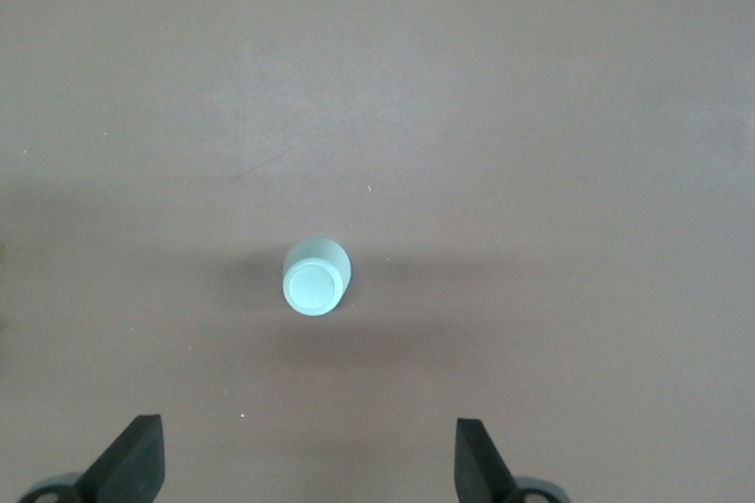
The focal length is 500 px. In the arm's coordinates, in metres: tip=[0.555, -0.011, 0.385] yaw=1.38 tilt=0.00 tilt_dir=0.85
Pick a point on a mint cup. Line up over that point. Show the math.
Mint cup: pixel (317, 276)
Spot straight below the gripper: (332, 275)
Offset right in the image ≈ -0.014 m
Offset up in the image ≈ -0.001 m
Image right, in the arm's axes = (cos(yaw), sin(yaw)) = (cos(1.38), sin(1.38)) = (0.190, 0.982)
Image up, in the arm's axes = (-sin(yaw), cos(yaw)) = (-0.982, 0.190)
Move = offset right × image right + offset up × image up = -0.014 × (0.190, 0.982) + (-0.001) × (-0.982, 0.190) = (-0.002, -0.014) m
New position = tip + move = (0.555, -0.011) + (-0.002, -0.014) = (0.553, -0.025) m
Length of the move = √((-0.002)² + (-0.014)²) = 0.014 m
Lined up before the move (within 0.02 m)? 0.014 < 0.02, so yes
